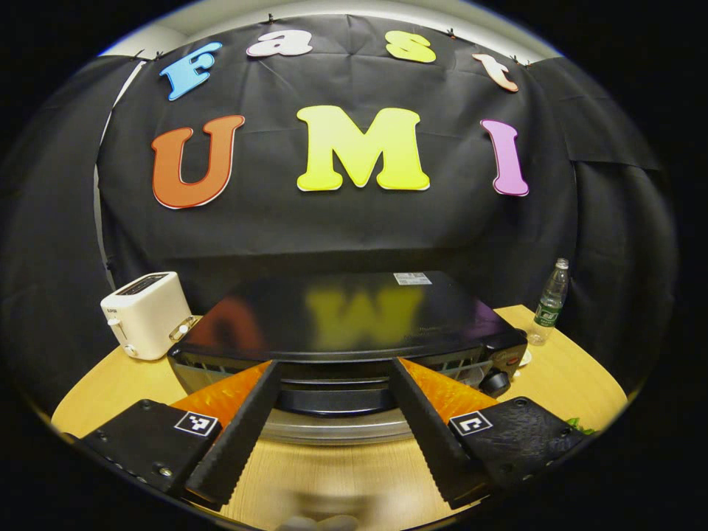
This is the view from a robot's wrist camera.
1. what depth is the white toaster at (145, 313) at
Around 291 millimetres
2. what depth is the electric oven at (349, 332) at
Around 187 millimetres
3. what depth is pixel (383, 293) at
Around 266 millimetres
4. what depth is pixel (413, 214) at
Around 542 millimetres
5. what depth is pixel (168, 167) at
Around 433 millimetres
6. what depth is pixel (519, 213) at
Around 571 millimetres
